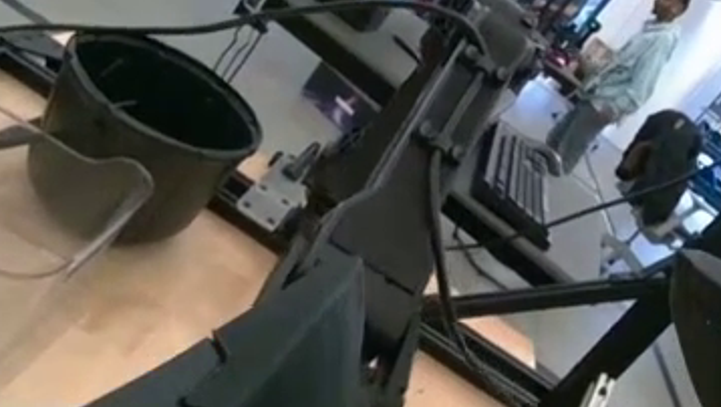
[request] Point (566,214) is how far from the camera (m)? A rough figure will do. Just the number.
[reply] 1.21
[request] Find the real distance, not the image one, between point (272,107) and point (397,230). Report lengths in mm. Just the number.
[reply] 2949
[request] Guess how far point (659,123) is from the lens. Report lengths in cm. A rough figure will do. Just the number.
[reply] 378
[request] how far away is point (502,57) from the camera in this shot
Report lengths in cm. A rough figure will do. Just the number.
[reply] 40
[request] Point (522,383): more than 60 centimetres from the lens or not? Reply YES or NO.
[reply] YES
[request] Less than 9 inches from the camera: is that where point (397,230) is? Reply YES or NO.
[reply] NO
